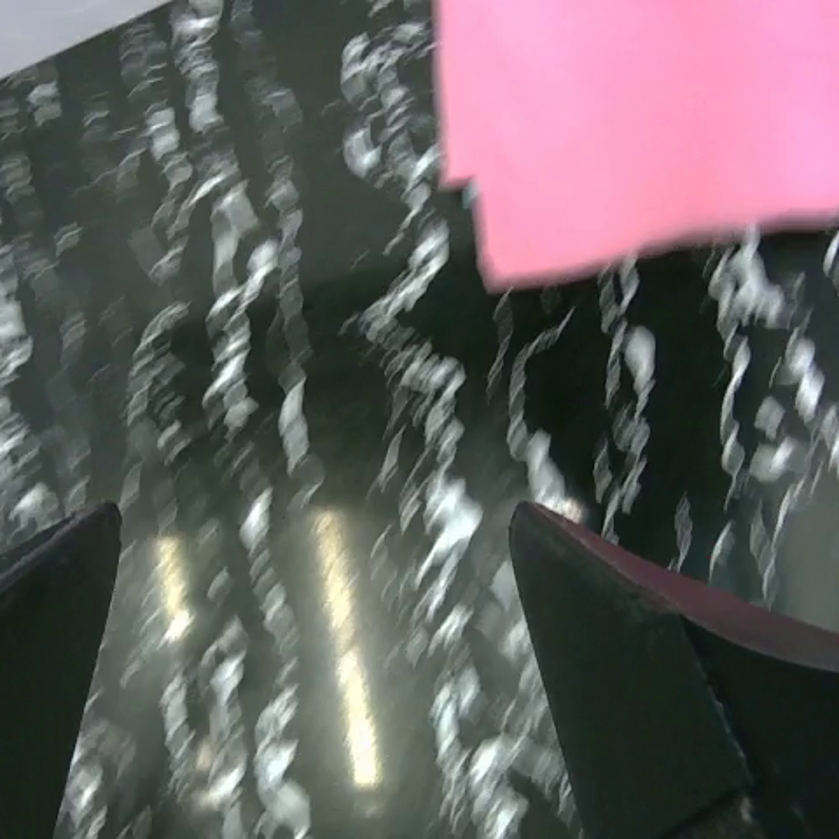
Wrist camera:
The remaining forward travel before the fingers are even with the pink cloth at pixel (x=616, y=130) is 8.9 inches.
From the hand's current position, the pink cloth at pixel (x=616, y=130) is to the right.
